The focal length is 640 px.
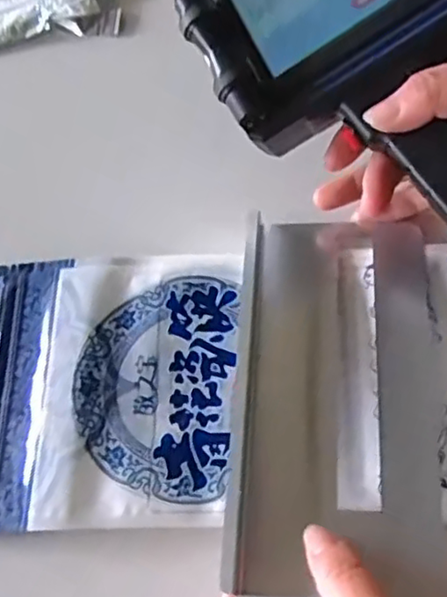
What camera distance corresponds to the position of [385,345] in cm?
34.0

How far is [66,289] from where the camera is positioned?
0.383 metres

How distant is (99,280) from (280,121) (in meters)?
0.139

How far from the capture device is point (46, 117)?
47.1cm

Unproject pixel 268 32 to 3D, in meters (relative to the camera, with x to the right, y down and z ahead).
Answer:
(0.023, -0.131, 0.331)

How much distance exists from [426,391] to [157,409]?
0.144 metres

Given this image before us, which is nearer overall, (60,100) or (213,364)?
(213,364)

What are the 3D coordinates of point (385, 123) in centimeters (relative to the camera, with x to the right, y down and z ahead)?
(7.7, -8.1, 30.5)

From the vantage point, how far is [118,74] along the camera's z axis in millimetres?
468

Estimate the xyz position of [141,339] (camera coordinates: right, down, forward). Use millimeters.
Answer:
(-45, 24, 365)

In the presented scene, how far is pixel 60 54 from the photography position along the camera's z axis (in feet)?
1.566

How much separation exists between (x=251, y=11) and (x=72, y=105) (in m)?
0.180

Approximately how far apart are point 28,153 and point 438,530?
0.362 metres

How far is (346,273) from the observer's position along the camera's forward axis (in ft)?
1.212

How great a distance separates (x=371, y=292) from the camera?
1.170 feet

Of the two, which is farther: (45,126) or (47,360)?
(45,126)

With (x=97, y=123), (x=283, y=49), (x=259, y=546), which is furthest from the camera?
(x=97, y=123)

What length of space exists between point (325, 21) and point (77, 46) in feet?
0.716

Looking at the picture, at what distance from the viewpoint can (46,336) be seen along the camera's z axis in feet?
1.243

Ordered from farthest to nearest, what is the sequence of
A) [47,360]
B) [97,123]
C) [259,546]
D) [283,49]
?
[97,123] > [47,360] > [283,49] > [259,546]

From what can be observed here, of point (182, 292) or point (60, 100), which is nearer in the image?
point (182, 292)

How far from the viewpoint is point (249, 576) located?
279 millimetres

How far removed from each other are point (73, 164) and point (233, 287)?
0.168m
